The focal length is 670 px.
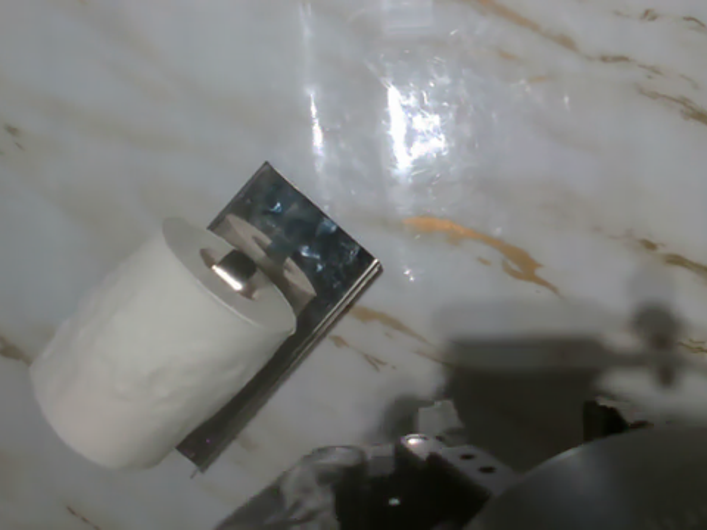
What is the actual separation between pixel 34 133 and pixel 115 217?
0.244 feet

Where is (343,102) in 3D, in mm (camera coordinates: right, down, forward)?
(-6, -103, 426)

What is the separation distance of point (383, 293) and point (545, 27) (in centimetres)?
19.5

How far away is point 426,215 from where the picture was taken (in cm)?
42.5

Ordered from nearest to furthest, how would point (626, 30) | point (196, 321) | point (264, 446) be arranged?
point (196, 321), point (626, 30), point (264, 446)

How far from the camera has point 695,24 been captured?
1.307 ft

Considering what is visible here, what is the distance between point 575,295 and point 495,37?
0.17 m

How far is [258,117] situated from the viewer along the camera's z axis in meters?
0.43

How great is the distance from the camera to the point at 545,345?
423 millimetres

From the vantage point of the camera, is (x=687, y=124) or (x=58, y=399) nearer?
(x=58, y=399)

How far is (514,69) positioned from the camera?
41.3 cm

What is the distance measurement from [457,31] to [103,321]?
0.874 feet

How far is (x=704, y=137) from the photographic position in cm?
40.3

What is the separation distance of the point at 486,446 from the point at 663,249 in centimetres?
17.0

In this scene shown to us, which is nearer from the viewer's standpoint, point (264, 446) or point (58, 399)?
point (58, 399)

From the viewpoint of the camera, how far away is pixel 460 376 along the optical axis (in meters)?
0.43

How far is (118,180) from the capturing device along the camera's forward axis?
0.45m

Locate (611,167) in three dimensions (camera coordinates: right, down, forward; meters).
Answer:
(0.163, -0.062, 0.410)

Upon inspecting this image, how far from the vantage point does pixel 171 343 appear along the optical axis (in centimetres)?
33.0

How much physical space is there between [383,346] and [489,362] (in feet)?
0.23

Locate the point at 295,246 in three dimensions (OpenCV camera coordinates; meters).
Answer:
(-0.037, -0.012, 0.431)

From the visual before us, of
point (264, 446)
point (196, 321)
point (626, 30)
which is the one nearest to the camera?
point (196, 321)

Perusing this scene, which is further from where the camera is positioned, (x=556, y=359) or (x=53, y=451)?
(x=53, y=451)
